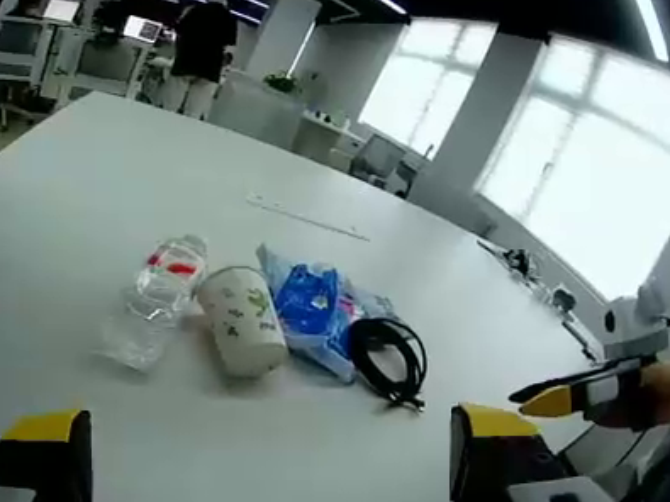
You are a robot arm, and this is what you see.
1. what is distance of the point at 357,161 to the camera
It's about 3437 mm away.
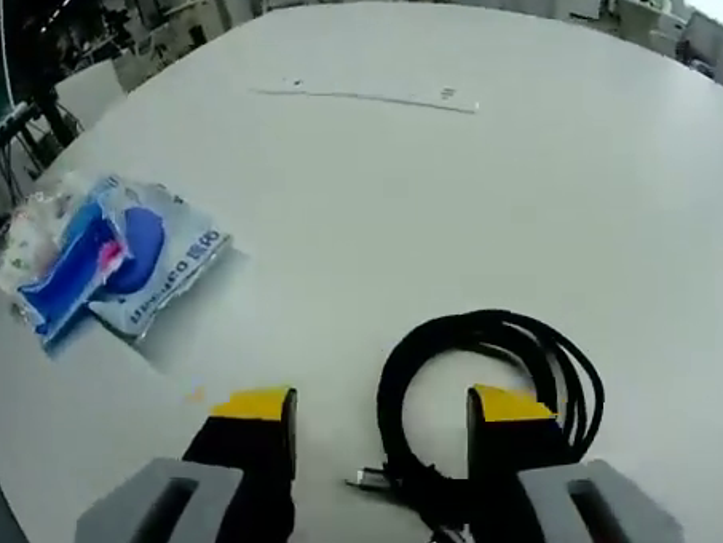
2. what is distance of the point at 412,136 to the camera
It's about 297 mm away.
